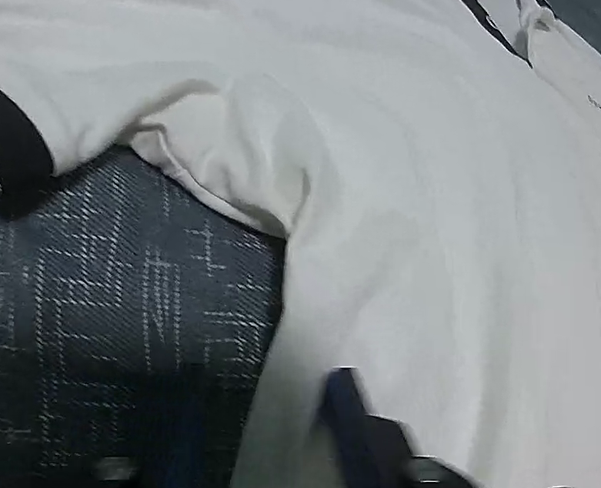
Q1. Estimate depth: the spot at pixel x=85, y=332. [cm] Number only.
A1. 10.8

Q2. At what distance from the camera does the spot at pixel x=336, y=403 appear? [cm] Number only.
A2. 11.0

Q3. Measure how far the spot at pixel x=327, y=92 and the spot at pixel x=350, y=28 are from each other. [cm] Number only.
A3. 4.8

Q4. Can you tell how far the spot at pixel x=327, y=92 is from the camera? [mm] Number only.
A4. 169

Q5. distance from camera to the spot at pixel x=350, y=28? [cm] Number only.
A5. 19.4

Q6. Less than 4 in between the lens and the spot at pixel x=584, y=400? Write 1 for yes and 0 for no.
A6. 0

